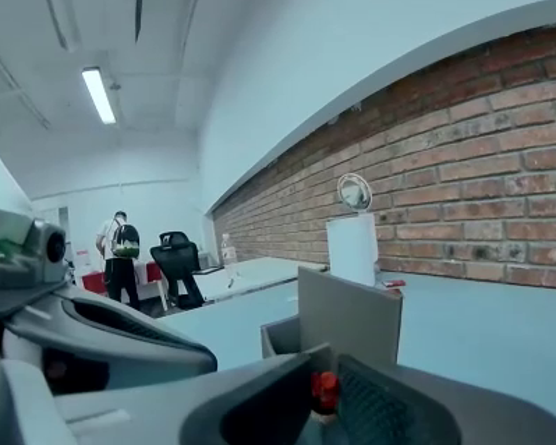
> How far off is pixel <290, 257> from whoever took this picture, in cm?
133.8 centimetres
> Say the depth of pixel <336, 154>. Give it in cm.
89.2 centimetres
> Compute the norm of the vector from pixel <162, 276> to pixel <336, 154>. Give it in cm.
306.4 centimetres
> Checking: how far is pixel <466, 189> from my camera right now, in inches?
16.7 inches
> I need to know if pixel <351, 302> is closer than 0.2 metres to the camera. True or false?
true
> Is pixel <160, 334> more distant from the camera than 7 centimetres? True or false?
true
